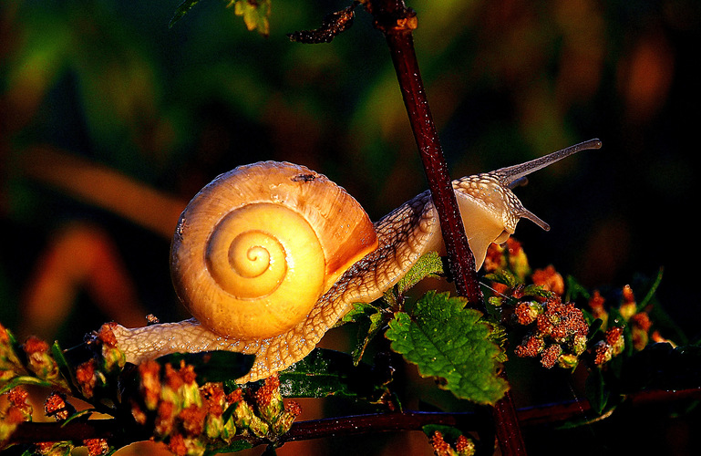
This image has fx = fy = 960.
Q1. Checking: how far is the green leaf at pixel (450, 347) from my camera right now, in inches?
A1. 3.7

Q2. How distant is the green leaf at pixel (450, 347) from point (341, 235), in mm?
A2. 30

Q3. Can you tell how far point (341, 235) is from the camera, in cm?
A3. 12.0

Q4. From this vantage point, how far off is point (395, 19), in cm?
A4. 8.7

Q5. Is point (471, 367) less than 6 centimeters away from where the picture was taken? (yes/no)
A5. no

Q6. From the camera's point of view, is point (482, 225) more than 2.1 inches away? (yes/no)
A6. yes

